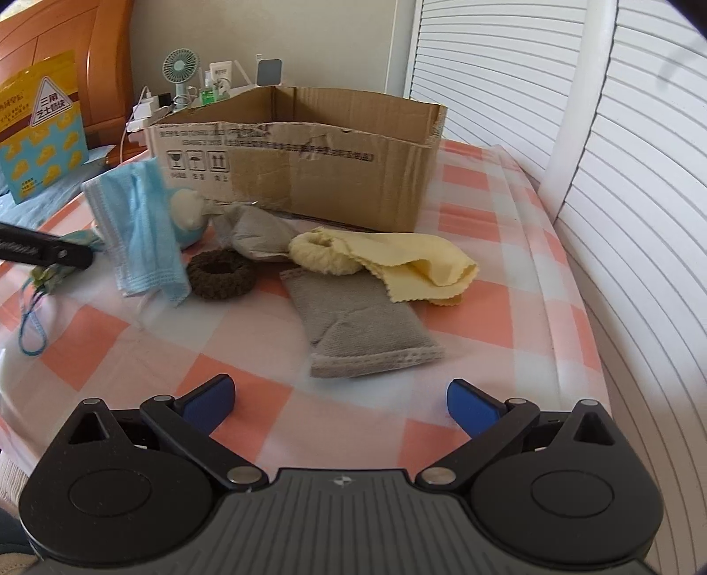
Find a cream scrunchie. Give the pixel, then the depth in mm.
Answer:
[323,254], 177 mm

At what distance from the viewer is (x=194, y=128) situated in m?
0.222

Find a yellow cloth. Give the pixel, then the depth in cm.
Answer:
(411, 261), 18.6 cm

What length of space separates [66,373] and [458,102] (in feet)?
2.643

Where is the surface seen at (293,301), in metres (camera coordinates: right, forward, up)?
(-0.029, 0.196, 0.001)

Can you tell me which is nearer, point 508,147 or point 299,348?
point 299,348

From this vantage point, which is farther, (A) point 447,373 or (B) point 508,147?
(B) point 508,147

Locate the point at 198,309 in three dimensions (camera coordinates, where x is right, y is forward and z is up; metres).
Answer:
(-0.086, 0.185, -0.004)

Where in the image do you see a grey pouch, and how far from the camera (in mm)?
(363, 330), 159 mm

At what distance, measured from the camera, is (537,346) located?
0.173 metres

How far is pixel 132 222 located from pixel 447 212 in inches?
10.05

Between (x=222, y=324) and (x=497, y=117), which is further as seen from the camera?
(x=497, y=117)

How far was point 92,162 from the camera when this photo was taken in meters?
0.593

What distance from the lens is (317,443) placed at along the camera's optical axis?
0.439 feet

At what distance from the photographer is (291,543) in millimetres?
40

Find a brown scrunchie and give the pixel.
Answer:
(221, 274)

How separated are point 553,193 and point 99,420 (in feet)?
1.537

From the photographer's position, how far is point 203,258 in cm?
20.0

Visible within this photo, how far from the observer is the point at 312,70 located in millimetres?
851

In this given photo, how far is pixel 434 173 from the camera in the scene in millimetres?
345

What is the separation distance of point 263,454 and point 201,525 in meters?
0.093
